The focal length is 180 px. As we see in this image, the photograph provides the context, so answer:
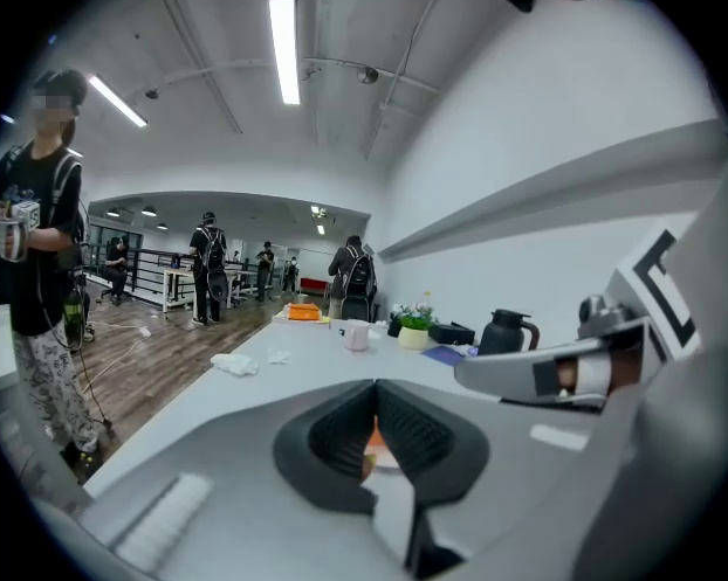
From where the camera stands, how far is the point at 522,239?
0.605 metres

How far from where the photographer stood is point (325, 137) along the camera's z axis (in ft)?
6.623

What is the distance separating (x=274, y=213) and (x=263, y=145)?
164.6 cm

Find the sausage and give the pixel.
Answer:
[372, 441]

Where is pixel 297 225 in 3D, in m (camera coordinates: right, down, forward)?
(-1.449, -1.436, 3.629)

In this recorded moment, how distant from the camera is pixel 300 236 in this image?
3.688 meters

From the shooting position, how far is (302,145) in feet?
6.870

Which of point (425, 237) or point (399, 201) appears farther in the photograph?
point (399, 201)

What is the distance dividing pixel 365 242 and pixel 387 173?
1.169 meters

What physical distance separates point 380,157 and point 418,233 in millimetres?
1837

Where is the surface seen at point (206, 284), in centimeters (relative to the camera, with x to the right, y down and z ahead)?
(-205.8, -8.0, 188.4)

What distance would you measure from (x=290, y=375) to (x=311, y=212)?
3.940 meters

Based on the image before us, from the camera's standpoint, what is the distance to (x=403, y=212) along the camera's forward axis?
1656 mm

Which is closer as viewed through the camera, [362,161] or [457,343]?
[457,343]

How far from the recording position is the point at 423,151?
1.351m

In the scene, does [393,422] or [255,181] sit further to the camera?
[255,181]

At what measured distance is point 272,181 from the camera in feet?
6.774

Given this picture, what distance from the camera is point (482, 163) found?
26.59 inches
